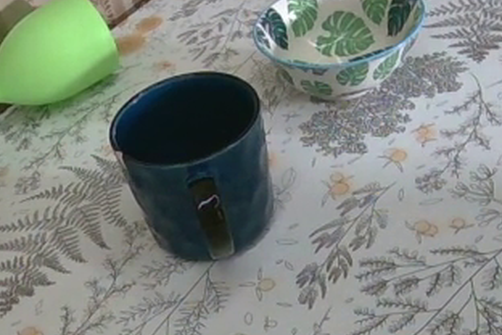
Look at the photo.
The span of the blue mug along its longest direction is 11.6 cm.
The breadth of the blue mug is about 8.0 cm.
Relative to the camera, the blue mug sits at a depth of 40.8 cm.
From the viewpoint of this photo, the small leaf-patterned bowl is 50.7 cm away.
